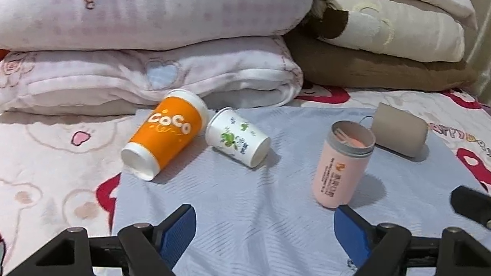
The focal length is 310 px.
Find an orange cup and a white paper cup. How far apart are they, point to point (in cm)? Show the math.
Orange cup: at (177, 120), depth ≈ 42.3 cm
White paper cup: at (232, 134), depth ≈ 42.9 cm
Difference across the image ≈ 8.1 cm
Depth difference = 42.9 - 42.3 = 0.6 cm
Distance = √(difference across the image² + depth difference²) = √(8.1² + 0.6²) = 8.1 cm
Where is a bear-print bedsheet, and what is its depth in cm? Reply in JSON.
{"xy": [25, 176], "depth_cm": 37.2}
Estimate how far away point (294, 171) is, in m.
0.460
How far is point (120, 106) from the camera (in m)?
0.518
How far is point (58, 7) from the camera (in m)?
0.370
